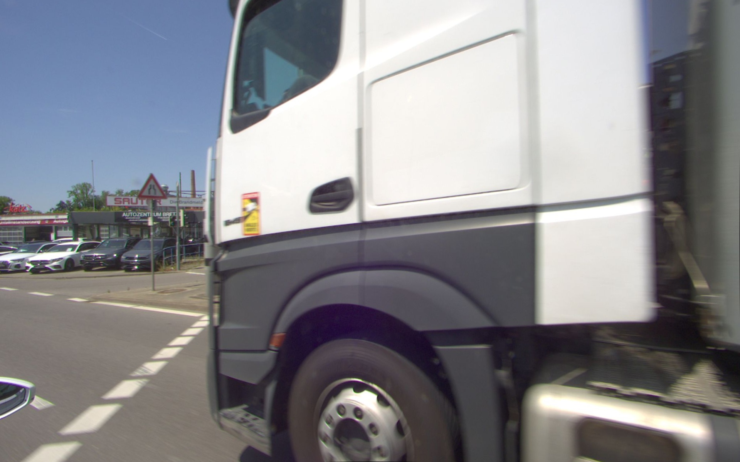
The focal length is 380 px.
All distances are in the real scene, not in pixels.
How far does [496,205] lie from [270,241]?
1313 mm

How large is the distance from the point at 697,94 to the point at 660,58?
0.50 feet

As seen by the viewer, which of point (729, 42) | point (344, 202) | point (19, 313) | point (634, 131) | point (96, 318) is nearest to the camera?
point (729, 42)

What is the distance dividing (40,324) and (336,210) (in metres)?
8.41

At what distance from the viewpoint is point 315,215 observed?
6.68ft

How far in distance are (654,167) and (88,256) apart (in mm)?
24646

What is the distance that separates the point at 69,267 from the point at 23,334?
17.1m

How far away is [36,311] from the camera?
8.85 metres

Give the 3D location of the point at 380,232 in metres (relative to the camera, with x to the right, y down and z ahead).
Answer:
(0.05, -0.03, 1.82)

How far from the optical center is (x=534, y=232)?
139cm

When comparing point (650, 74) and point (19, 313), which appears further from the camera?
point (19, 313)

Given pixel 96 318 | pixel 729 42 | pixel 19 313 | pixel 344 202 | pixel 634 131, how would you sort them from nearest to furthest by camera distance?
pixel 729 42
pixel 634 131
pixel 344 202
pixel 96 318
pixel 19 313

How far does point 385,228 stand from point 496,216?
52 centimetres

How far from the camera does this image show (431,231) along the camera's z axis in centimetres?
165

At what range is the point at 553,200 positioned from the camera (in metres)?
1.44

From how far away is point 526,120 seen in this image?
1382 mm

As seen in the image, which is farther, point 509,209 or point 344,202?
point 344,202

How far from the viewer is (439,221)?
5.30 ft

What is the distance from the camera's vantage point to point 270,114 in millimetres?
2215

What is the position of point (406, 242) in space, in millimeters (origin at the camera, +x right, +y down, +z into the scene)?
(164, 18, 1717)

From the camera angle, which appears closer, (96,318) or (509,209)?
(509,209)

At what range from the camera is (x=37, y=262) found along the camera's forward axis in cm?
1967

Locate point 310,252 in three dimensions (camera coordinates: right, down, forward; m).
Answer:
(-0.33, 0.07, 2.07)
